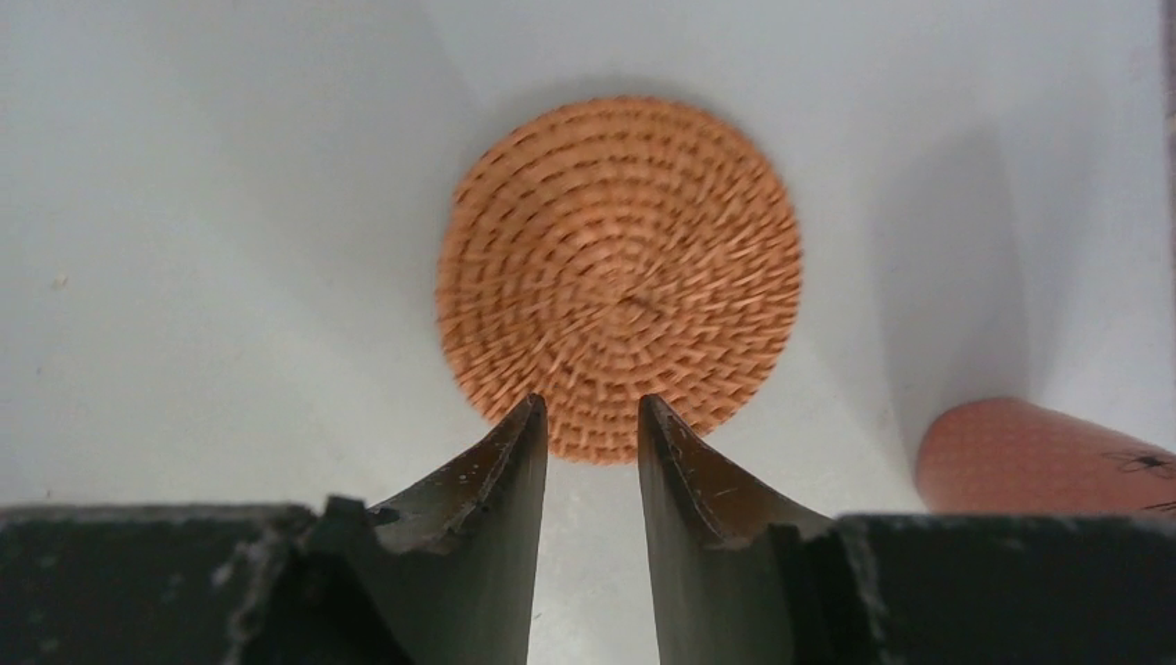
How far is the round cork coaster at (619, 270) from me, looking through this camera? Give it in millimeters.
About 155 mm.
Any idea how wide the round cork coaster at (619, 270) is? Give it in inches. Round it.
4 in, roughly.
